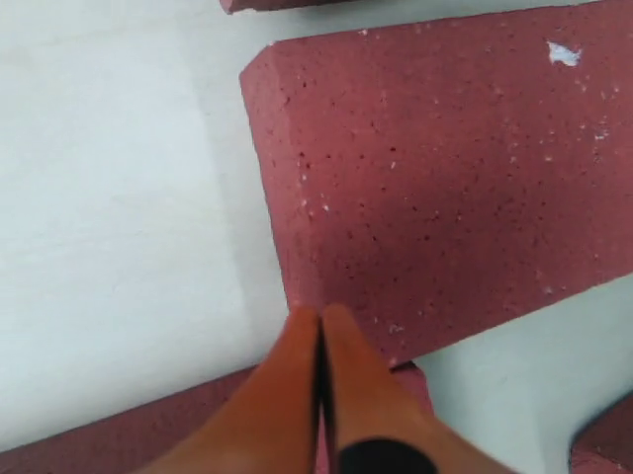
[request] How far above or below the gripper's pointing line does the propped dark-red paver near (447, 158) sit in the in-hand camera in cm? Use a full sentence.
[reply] On the wrist cam picture, the propped dark-red paver near (447, 158) is away from where the fingers aim, vertically, by 2.9 cm up.
